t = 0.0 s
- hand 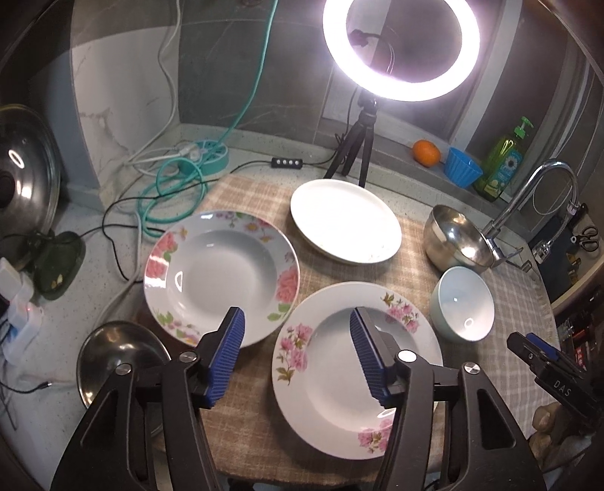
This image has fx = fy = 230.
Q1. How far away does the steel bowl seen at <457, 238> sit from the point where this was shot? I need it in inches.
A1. About 14.3 in.

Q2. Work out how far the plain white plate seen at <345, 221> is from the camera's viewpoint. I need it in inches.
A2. About 14.7 in.

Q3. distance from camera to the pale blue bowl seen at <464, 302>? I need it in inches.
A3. About 10.9 in.

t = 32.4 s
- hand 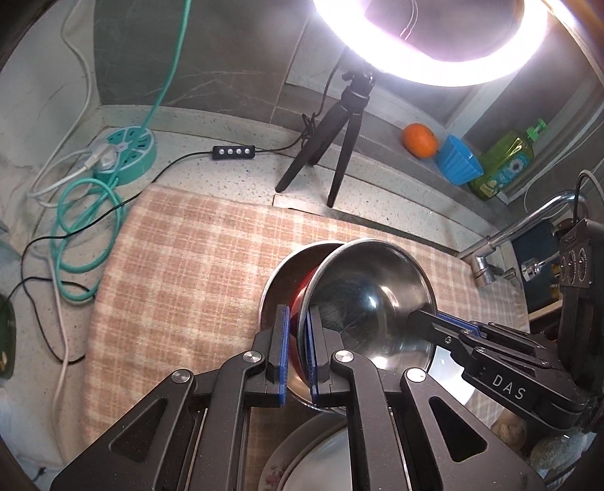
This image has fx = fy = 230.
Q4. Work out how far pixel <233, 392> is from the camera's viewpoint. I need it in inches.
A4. About 2.4 in.

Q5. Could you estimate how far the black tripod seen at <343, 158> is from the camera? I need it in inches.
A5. About 11.5 in.

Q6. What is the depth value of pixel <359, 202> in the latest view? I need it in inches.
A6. About 15.7 in.

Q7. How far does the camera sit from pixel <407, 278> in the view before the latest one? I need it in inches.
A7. About 12.8 in.

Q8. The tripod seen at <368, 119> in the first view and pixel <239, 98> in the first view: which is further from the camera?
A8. Pixel <239, 98> in the first view.

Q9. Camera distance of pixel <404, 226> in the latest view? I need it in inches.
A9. About 16.2 in.

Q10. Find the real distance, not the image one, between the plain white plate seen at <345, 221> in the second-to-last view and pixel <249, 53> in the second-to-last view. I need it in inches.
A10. About 16.0 in.

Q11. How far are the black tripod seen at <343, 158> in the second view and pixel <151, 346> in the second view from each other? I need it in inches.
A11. About 12.4 in.

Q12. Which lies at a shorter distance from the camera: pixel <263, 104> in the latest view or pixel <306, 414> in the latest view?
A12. Pixel <306, 414> in the latest view.

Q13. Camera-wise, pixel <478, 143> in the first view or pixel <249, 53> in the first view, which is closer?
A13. Pixel <249, 53> in the first view.

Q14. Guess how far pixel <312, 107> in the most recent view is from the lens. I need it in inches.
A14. About 13.7 in.

